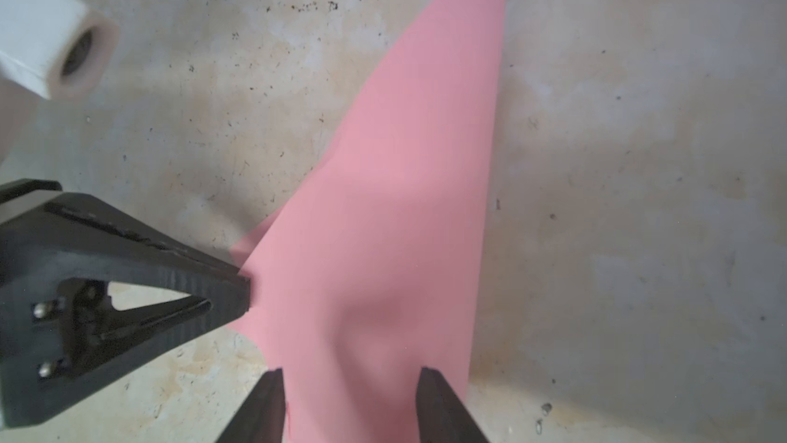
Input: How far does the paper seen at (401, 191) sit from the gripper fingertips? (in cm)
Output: 7.1 cm.
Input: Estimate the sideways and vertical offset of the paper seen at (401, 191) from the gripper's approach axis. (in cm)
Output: 2.0 cm right; 2.8 cm up.
